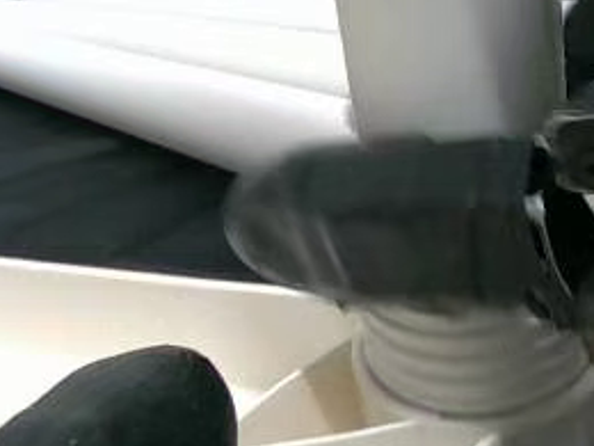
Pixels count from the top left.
depth to the surface at (407, 227) (millimetres): 126
depth to the surface at (195, 117) (millimetres): 324
depth to the surface at (300, 410) (millimetres): 197
depth to the surface at (209, 369) (millimetres): 98
depth to the surface at (396, 58) (millimetres): 140
depth to the surface at (286, 433) (millimetres): 192
